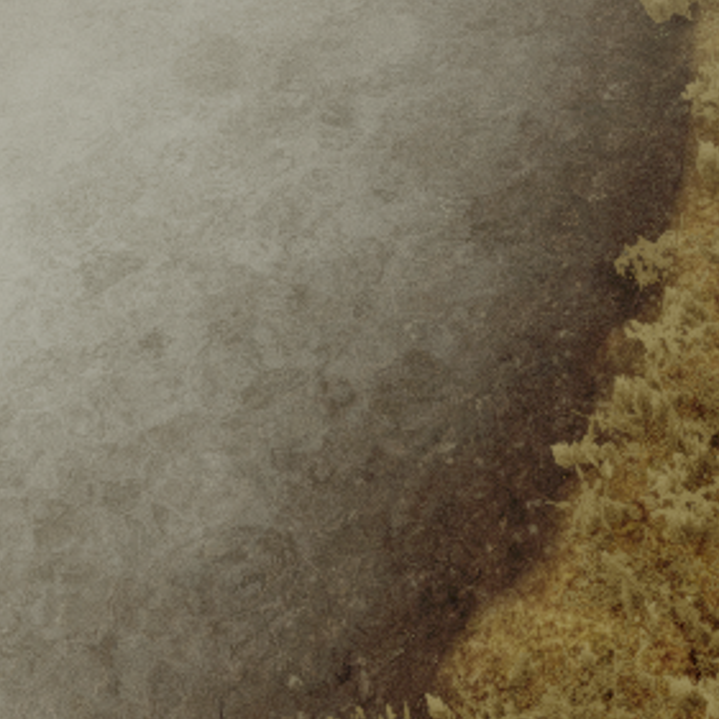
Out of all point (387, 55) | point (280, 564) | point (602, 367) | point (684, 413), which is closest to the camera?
point (684, 413)

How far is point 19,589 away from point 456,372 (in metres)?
3.58

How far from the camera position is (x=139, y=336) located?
7631mm

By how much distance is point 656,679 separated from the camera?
4.47m

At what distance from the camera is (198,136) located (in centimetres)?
885

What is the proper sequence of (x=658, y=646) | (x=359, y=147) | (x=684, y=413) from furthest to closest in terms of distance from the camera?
1. (x=359, y=147)
2. (x=684, y=413)
3. (x=658, y=646)

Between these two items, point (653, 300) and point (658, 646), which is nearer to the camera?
point (658, 646)

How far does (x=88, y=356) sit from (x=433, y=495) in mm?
3718

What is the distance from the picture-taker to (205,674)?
18.7 feet

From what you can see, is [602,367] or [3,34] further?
[3,34]

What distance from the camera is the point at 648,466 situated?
501 centimetres

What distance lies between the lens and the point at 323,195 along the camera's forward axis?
757 cm

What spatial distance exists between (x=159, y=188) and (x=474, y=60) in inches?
137

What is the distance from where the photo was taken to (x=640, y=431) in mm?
5038

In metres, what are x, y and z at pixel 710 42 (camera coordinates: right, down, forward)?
(3.04, -2.76, 6.46)

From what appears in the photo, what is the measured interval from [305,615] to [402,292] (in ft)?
8.03

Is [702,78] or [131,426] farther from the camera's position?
[131,426]

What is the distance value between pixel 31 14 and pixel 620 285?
10019mm

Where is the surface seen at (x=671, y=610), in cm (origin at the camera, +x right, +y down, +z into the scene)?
(174, 137, 453)

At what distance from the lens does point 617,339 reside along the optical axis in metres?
5.52

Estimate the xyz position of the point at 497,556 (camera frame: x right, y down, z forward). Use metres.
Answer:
(0.88, 1.19, 5.18)

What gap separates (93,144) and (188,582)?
5.57 meters

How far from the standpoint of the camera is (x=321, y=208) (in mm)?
7495
